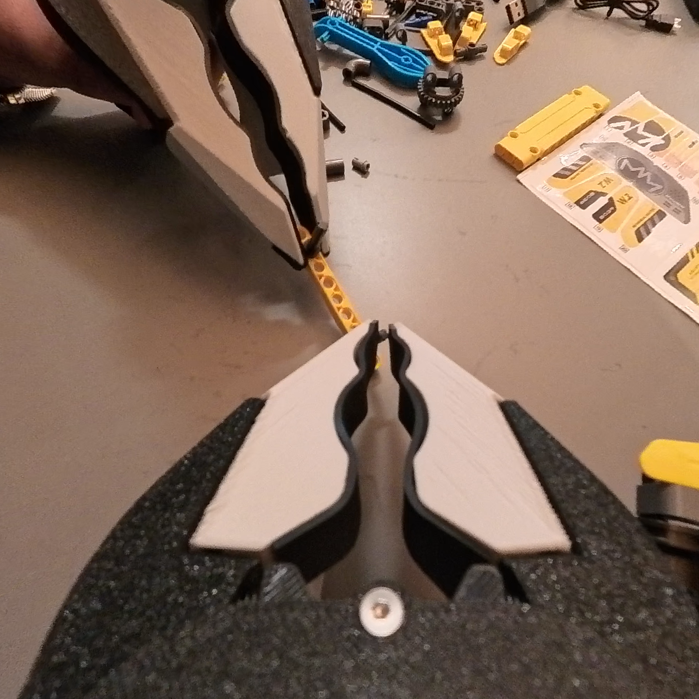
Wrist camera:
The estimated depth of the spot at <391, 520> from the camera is 155 mm.
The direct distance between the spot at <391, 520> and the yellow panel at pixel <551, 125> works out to 249 mm.
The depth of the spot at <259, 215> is 163 mm.
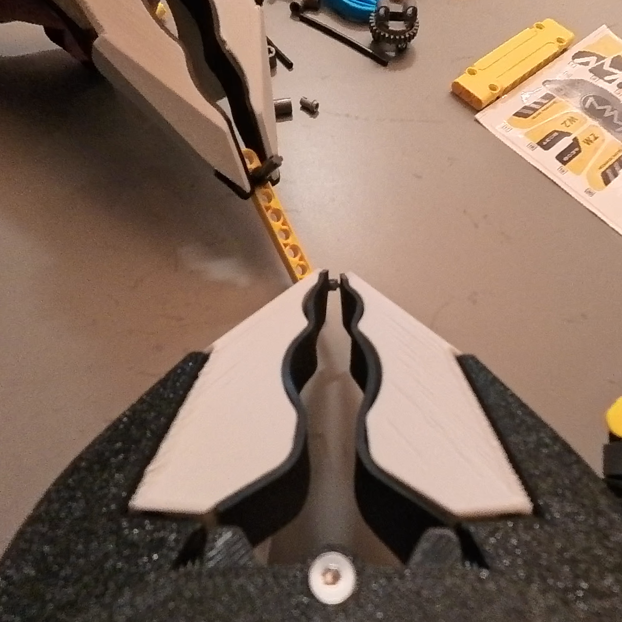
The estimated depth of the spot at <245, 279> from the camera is 191 mm.
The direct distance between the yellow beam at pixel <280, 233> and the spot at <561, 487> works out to 131 mm.
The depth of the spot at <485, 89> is 227 mm.
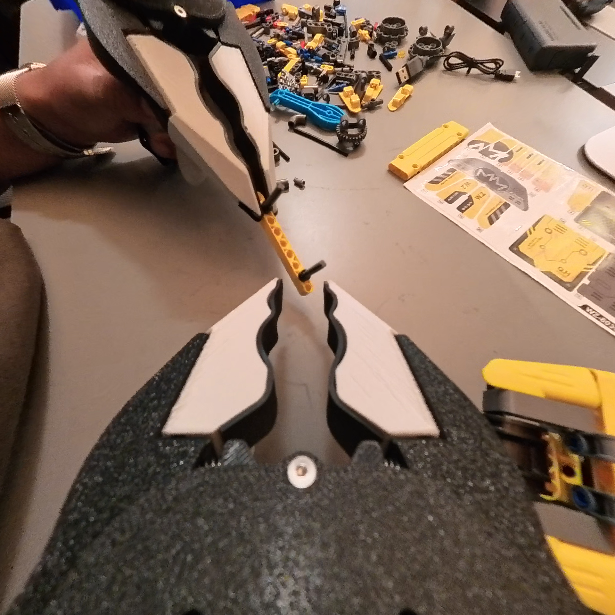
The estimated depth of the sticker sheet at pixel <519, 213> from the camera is 216 mm.
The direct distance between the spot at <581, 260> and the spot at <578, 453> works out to 182 mm.
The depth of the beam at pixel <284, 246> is 165 mm.
